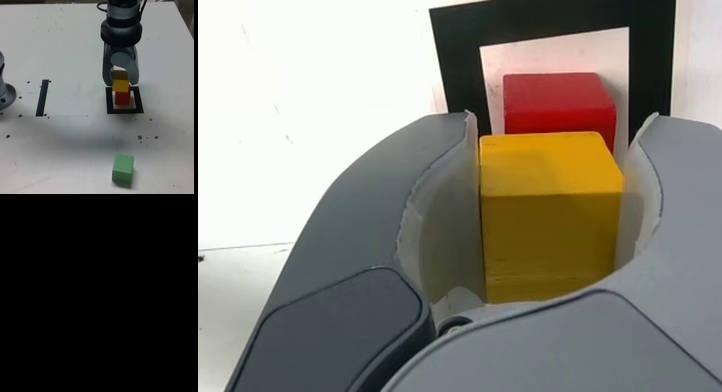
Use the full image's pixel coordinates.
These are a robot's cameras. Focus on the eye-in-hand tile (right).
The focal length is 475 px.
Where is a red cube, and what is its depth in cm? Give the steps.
Pixel: (561, 106)
Opposite edges: (504, 113), (616, 113)
Apparent span = 616 - 504 = 112 px
Actual span ≈ 4.0 cm
Depth = focal length · actual span / apparent span = 475 · 4.0 / 112 = 17.0 cm
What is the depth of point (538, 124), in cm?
16.9
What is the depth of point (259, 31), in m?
0.200
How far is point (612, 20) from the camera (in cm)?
19.1
